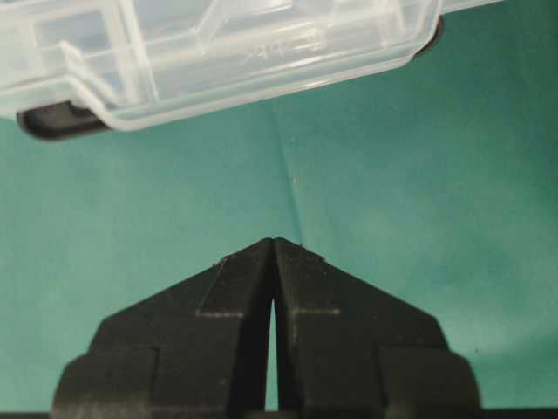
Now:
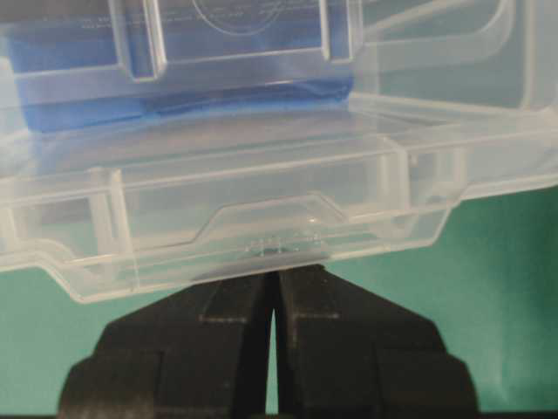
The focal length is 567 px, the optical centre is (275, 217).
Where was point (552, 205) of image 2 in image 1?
out of view
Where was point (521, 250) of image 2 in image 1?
[555, 128]
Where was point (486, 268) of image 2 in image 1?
[520, 153]
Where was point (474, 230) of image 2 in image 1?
[501, 113]
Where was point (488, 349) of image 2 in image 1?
[538, 240]
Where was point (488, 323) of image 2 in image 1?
[533, 212]
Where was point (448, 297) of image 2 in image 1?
[485, 188]
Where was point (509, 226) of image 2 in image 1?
[538, 104]
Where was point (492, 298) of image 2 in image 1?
[532, 184]
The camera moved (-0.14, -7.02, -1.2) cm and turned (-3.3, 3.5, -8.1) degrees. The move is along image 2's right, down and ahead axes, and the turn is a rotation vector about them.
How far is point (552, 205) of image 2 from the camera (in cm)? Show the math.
Same point in image 1: out of view, so can't triangulate
Depth ≈ 35.0 cm
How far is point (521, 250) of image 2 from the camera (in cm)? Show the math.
Same point in image 1: (555, 128)
Lens distortion: small
Without the rotation = (555, 128) rotated by (3.3, -3.5, 8.1) degrees = (527, 135)
Shift in y = 135 - 250 = -115 px
Pixels from centre = 135 - 217 = -82 px
Depth = (focal length · move down - pixels from centre · move ahead) / shift = (567 · (-7.02) - (-82) · (-1.2)) / (-115) = (-3980.34 - 98.4) / (-115) = -4078.74 / (-115) = 35.5 cm
